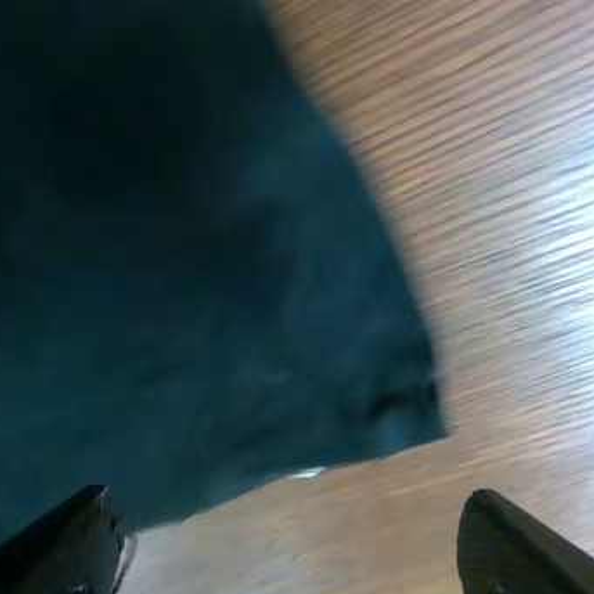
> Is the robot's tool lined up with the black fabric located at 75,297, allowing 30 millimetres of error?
no
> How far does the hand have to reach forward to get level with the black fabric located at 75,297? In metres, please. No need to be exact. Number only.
0.06
